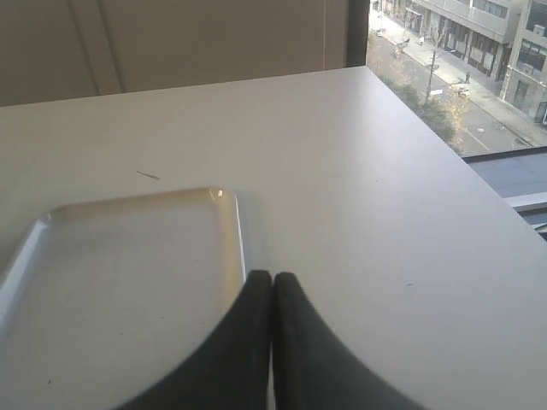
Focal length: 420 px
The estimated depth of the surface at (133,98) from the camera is 591mm.
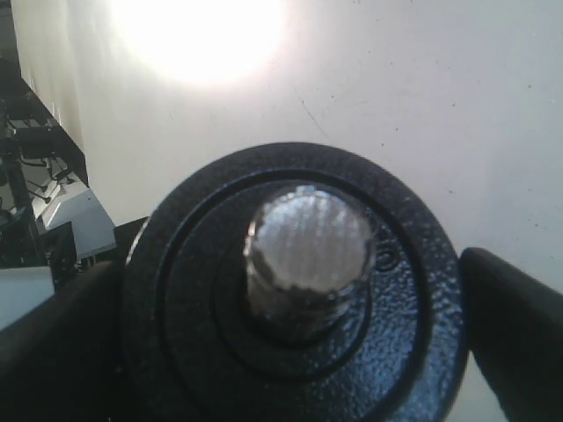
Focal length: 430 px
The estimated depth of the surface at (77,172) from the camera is 1539mm.
